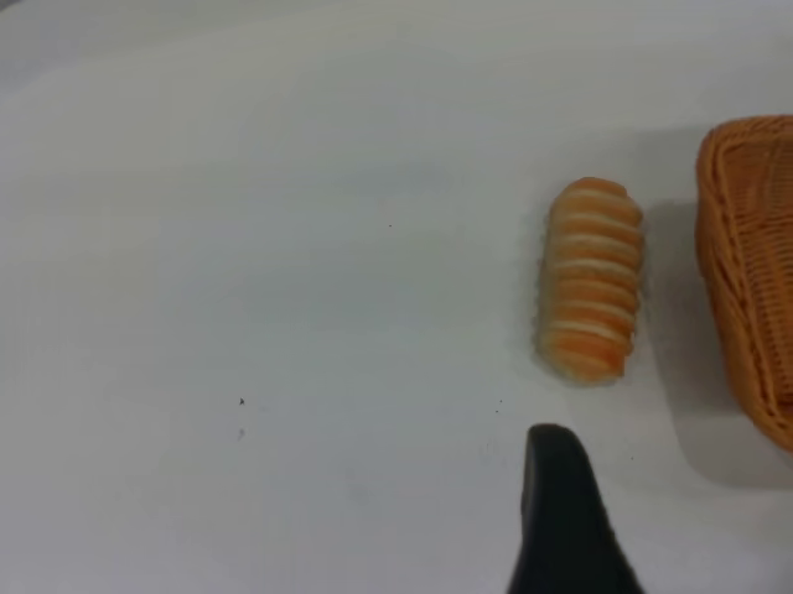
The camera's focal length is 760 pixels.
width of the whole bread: 66 millimetres
